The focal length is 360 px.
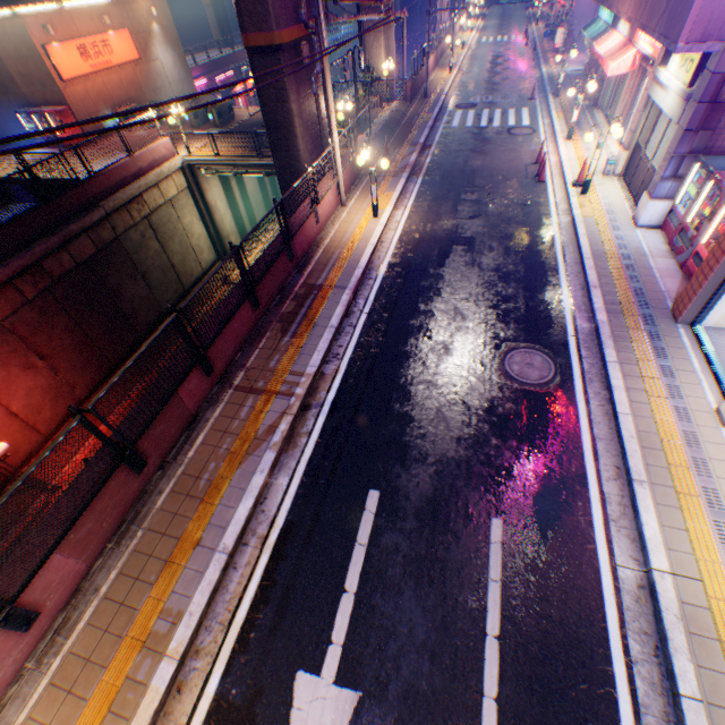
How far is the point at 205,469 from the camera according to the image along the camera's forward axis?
273 inches

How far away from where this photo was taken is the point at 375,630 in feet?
17.1

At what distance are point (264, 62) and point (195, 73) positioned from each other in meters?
32.2

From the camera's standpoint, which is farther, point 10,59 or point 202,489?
point 10,59

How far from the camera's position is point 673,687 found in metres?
4.45

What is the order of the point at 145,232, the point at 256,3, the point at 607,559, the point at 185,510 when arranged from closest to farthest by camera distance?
the point at 607,559 < the point at 185,510 < the point at 256,3 < the point at 145,232

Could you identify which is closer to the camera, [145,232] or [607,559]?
[607,559]

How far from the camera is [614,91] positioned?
18.5 meters

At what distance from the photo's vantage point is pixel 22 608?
4.86 metres

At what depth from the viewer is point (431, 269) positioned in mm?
11156

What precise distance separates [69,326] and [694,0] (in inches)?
863

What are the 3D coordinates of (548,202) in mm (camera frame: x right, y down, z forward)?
(6884, -5921, 13391)

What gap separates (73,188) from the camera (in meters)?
15.1

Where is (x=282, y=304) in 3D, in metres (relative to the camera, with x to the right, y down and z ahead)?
(-2.25, -1.65, 10.23)

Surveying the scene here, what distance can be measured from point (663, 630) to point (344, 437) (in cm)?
543

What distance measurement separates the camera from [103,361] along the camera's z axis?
1698cm

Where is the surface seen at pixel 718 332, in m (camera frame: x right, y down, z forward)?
(8.00, -0.67, 8.14)

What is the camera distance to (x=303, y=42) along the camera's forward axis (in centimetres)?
1274

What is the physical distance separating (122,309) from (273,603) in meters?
17.0

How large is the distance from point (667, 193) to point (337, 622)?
13655mm

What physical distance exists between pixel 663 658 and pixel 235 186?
87.2ft

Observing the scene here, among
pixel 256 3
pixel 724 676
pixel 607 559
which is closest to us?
pixel 724 676

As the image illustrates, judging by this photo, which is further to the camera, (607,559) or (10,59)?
(10,59)
